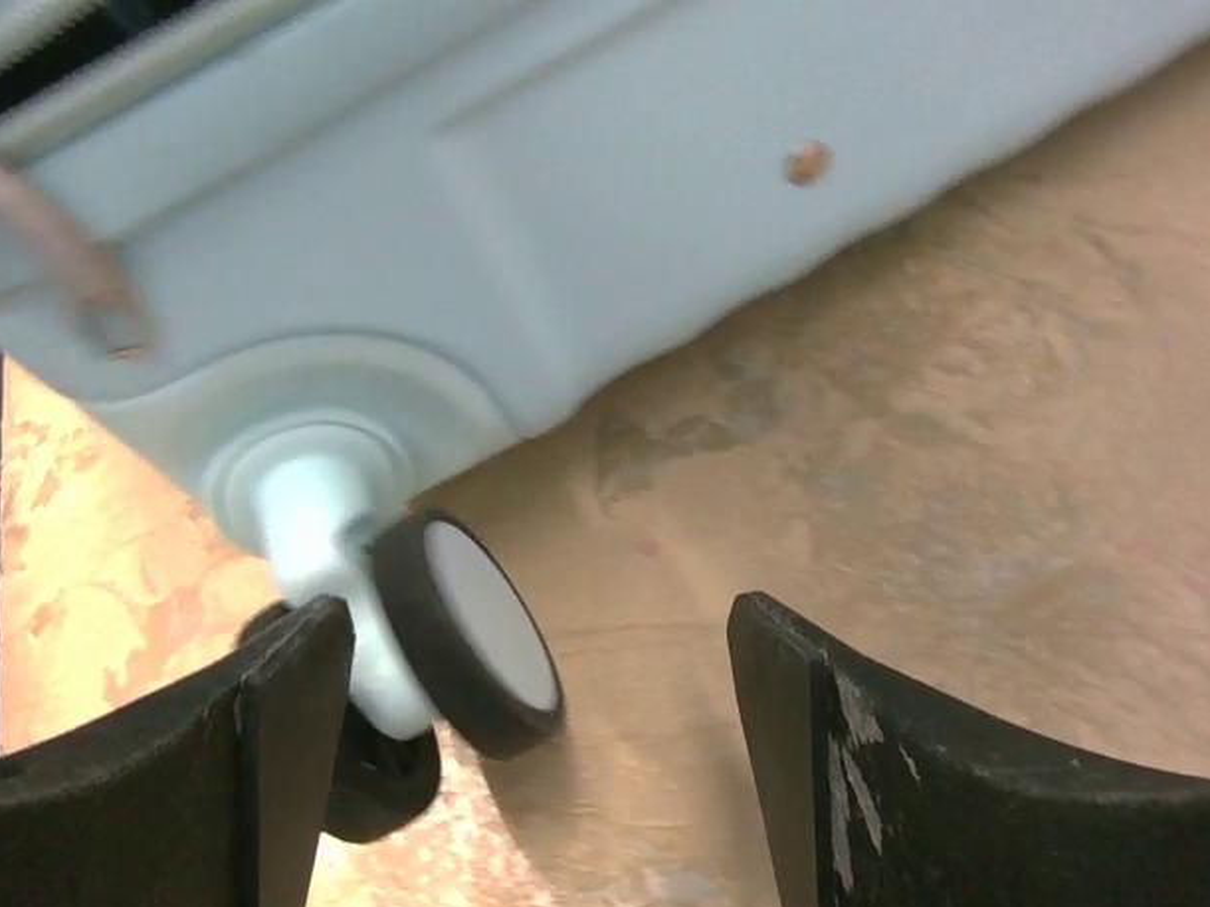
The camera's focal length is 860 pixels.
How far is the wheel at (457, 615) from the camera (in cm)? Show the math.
Actual size ≈ 5.1 cm
Opposite edges: (405, 520), (529, 747)
Apparent size = √((529 - 405)² + (747 - 520)²) = 259 px
Depth = focal length · actual size / apparent size = 860 · 5.1 / 259 = 16.9 cm
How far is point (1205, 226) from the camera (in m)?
0.21
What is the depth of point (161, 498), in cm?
33.2
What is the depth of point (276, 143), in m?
0.13
